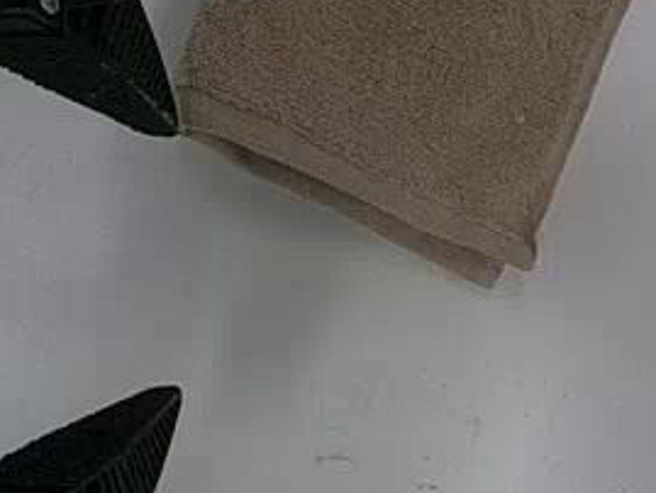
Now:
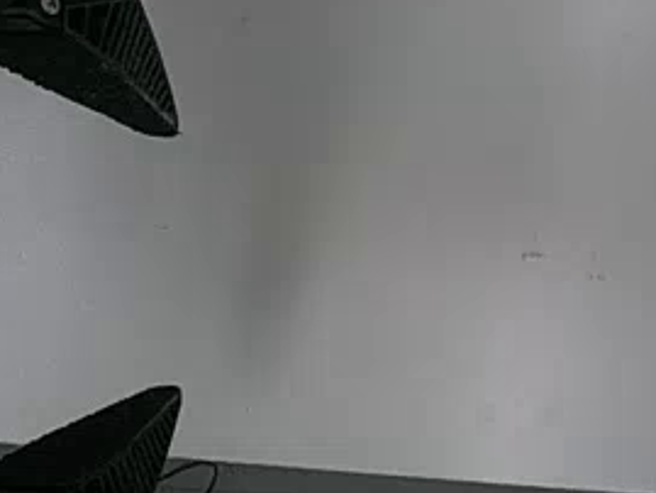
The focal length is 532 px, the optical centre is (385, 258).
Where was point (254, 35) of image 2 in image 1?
out of view
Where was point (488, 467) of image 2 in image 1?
out of view
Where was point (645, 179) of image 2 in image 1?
[510, 364]
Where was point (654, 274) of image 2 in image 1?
[518, 483]
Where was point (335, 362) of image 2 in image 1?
out of view
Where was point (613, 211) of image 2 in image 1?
[460, 403]
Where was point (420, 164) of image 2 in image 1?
[173, 340]
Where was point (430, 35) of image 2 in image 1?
[198, 177]
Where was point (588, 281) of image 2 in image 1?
[418, 491]
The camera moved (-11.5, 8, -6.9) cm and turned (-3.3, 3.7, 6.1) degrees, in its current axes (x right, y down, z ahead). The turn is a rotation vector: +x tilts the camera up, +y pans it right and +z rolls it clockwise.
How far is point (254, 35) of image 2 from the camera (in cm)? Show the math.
Match in image 1: out of view, so can't triangulate
Depth by eye ~ 24.6 cm
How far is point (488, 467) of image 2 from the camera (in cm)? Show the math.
Match in image 1: out of view, so can't triangulate
Depth by eye ~ 31.6 cm
